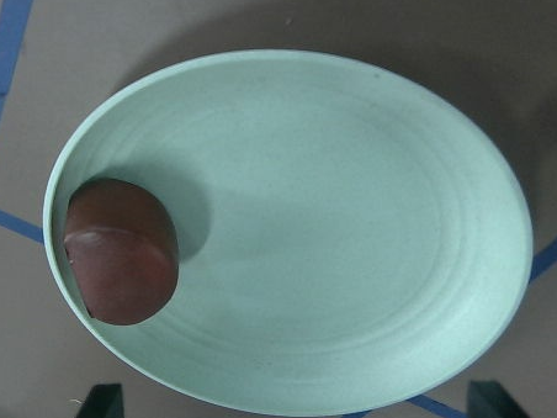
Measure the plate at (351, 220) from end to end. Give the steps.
Actual span ≈ 19.0 cm
Opposite edges: (46, 233), (530, 233)
Apparent span = 530 - 46 = 484 px
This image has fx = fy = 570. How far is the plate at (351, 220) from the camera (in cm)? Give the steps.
Distance from the camera = focal length * actual span / apparent span = 570 * 19.0 / 484 = 22.4 cm
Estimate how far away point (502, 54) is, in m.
0.201
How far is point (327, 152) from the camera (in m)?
0.228
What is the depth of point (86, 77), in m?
0.223
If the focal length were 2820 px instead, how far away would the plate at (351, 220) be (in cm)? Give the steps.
Distance from the camera = focal length * actual span / apparent span = 2820 * 19.0 / 484 = 110.7 cm
